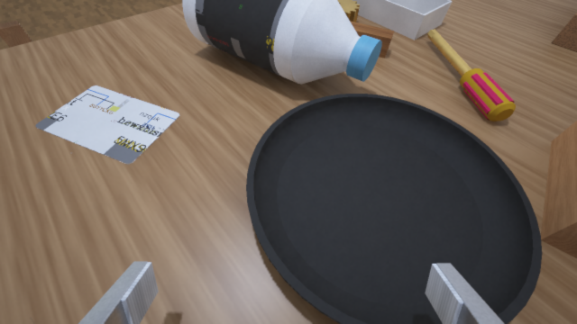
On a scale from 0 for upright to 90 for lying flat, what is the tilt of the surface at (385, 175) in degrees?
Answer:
90
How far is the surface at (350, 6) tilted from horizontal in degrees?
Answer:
1
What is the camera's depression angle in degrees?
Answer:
52
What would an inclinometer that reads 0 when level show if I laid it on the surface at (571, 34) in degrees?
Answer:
90
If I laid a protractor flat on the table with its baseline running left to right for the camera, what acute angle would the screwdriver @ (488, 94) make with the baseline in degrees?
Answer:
85
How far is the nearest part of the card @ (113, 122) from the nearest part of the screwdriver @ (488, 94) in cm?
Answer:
23.7
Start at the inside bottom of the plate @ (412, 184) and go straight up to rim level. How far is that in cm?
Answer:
1.7
